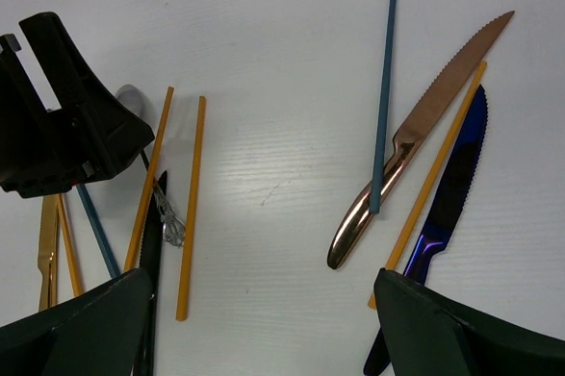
Operator: Scanning the photo from its right edge to its left, does the centre come before or after the orange stick near <431, 178>?
Robot: after
Operator: Which way, left or right in the camera view, would the blue knife near <450, 178> need to slide to close the horizontal gap with the black utensil near <151, 250>?
Robot: left
Operator: Trading the positions of the black utensil near <151, 250> and the copper knife near <407, 139>, which of them, the black utensil near <151, 250> or the copper knife near <407, 139>, moves to the right?
Robot: the black utensil
